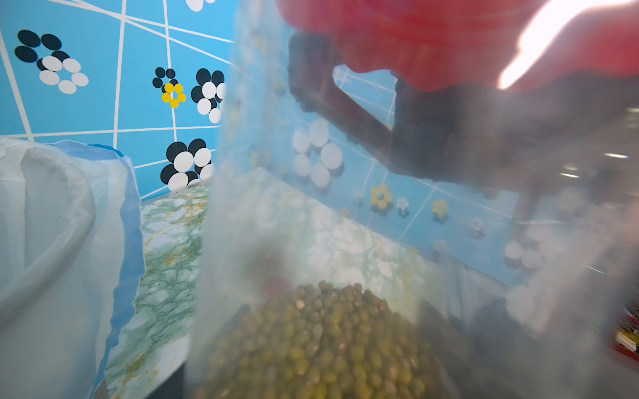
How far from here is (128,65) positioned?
43.6cm

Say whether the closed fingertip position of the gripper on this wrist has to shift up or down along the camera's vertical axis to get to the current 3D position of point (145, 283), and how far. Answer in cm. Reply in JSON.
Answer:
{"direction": "down", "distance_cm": 10.3}

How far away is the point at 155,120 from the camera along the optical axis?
1.703 feet

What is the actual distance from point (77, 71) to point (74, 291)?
463 mm

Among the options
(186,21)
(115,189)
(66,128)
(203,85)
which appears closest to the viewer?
(115,189)

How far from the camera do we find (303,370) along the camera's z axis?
64mm

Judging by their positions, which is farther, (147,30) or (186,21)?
(186,21)

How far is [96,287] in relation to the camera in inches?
5.45

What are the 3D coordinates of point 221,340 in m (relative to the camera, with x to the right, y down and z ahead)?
(-0.035, 0.047, 0.073)

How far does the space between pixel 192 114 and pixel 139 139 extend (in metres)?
0.138

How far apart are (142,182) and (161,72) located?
250 mm

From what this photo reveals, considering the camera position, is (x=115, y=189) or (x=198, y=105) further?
(x=198, y=105)

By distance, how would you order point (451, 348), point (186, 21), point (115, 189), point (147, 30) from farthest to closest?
point (186, 21)
point (147, 30)
point (115, 189)
point (451, 348)

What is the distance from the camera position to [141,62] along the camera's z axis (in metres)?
0.453

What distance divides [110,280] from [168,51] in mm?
512

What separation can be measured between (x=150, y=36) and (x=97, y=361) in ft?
1.778

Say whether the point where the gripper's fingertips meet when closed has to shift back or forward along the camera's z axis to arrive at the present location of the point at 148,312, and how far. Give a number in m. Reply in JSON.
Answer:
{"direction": "forward", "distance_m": 0.250}

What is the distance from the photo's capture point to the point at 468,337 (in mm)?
169

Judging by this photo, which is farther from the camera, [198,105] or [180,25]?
[198,105]

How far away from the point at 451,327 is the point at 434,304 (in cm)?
2.0

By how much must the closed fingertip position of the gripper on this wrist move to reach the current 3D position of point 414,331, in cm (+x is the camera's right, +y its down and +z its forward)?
(6.4, 5.3, 7.7)

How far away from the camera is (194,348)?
0.070 metres

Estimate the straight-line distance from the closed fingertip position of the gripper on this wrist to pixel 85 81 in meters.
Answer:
0.574

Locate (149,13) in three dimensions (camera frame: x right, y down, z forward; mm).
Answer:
(-354, -317, 434)

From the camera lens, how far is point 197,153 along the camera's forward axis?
2.136 feet

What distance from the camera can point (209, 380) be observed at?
0.066 meters

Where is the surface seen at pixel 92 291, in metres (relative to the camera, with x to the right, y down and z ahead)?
(-0.142, 0.059, 0.134)
